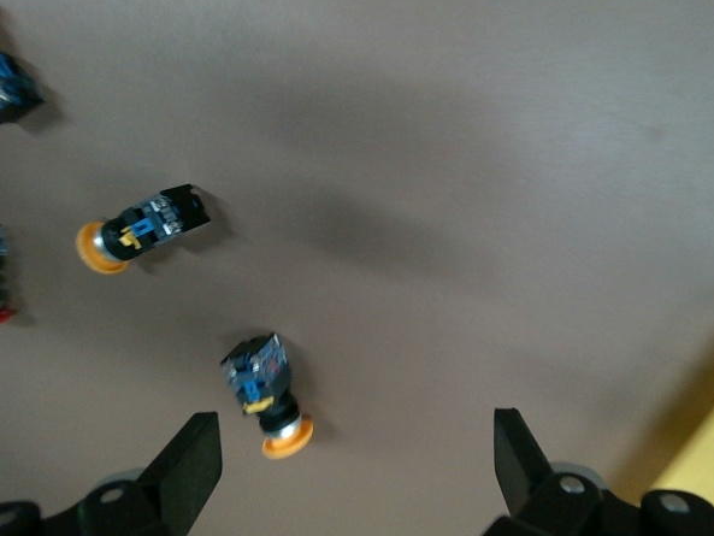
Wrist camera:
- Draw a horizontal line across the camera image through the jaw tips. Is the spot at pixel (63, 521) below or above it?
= below
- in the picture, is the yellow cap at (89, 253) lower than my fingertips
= no
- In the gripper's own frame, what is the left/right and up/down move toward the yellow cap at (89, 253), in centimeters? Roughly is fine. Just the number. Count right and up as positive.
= [-19, 4]
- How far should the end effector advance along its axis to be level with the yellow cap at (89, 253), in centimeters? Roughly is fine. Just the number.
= 15
